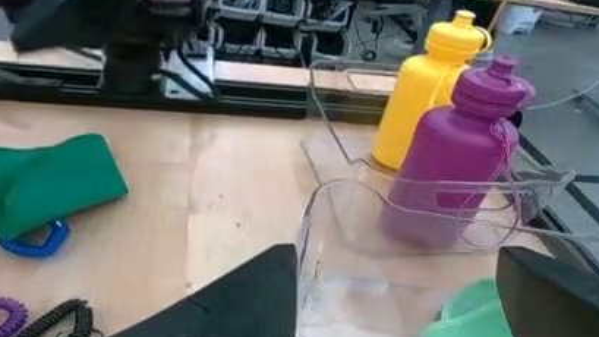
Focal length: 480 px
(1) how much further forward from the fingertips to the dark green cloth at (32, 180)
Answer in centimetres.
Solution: Along where the gripper points, the separation between its tips and the dark green cloth at (32, 180) is 23.0 centimetres.
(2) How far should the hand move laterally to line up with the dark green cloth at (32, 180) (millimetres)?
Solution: Lining my fingers up with the dark green cloth at (32, 180) takes a sideways move of 250 millimetres to the left.
